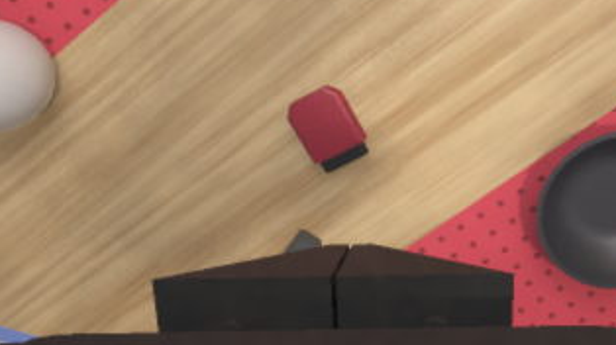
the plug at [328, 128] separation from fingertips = 172 mm.
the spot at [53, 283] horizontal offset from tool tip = Left: 195 mm.
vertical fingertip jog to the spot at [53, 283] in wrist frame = Down: 116 mm.
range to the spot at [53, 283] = 359 mm.
